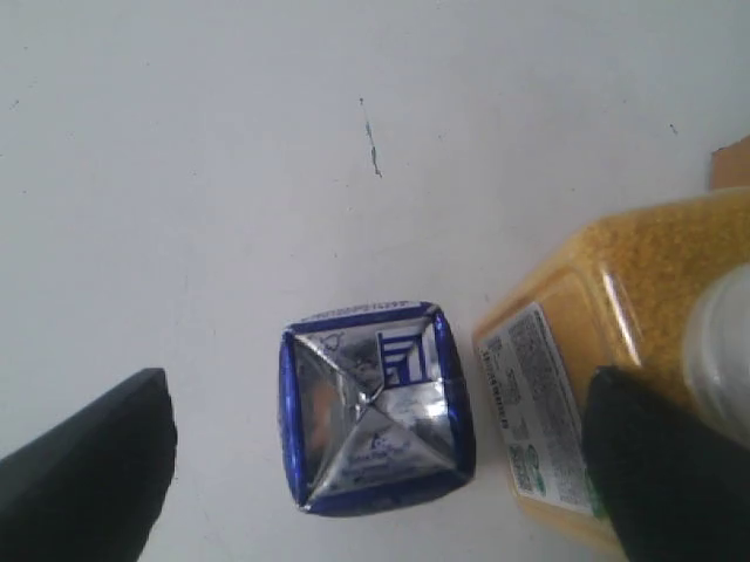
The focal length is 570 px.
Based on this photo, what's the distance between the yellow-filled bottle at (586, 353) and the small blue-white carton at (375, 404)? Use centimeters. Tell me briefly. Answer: My estimate is 5.3 cm.
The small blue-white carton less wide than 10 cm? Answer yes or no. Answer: yes
